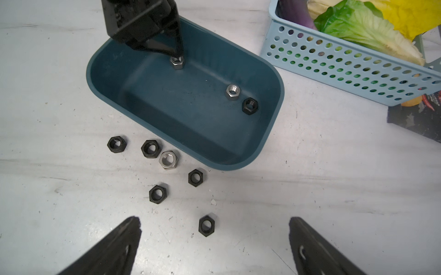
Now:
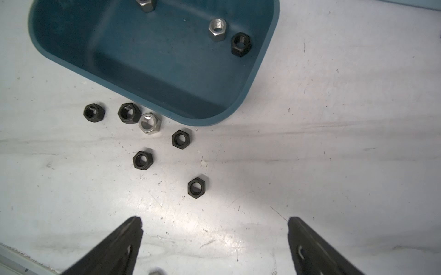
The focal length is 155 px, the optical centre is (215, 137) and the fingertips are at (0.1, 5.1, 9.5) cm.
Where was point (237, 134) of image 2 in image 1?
[244, 178]
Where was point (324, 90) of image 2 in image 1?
[312, 149]
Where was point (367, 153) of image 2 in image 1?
[347, 204]
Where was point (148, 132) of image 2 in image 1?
[167, 168]
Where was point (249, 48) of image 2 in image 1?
[256, 110]
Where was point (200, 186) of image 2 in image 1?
[210, 224]
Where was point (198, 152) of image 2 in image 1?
[209, 191]
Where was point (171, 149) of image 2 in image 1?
[185, 186]
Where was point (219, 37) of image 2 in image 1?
[233, 98]
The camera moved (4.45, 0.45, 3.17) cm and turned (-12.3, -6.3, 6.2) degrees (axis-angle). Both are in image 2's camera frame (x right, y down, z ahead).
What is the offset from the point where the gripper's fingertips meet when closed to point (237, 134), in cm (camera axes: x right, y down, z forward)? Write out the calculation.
Match in image 1: (244, 178)
Lens distortion: small
Corrected for the turn = (244, 178) rotated by (12.3, 6.3, -6.2) degrees = (263, 140)
Parallax in x = 263 - 237 = 26 px
Pixels from centre = 263 - 215 = 48 px
Depth = (focal length * move right - pixels from centre * move ahead) / parallax = (155 * 4.45 - 48 * 3.17) / 26 = (689.75 - 152.16) / 26 = 537.59 / 26 = 20.7 cm
Right of the camera = (x - centre x) * depth / focal length = (237 - 215) * 20.7 / 155 = 2.9 cm
Down from the camera = (y - centre y) * depth / focal length = (134 - 137) * 20.7 / 155 = -0.4 cm
Offset = (right, down, depth) - fingertips = (2.9, -0.4, 20.7) - (0.1, 5.1, 9.5) = (2.8, -5.5, 11.2) cm
Between the fingers? no
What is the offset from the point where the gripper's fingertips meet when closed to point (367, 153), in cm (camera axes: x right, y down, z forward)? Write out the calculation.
Match in image 1: (347, 204)
Lens distortion: small
Corrected for the turn = (347, 204) rotated by (12.3, 6.3, -6.2) degrees = (375, 157)
Parallax in x = 375 - 367 = 8 px, too small to triangulate
Depth: about 19.1 cm
Right of the camera: about 18.9 cm
Down from the camera: about 1.8 cm
Offset = (right, down, depth) - fingertips = (18.9, 1.8, 19.1) - (0.1, 5.1, 9.5) = (18.8, -3.3, 9.6) cm
Between the fingers? no
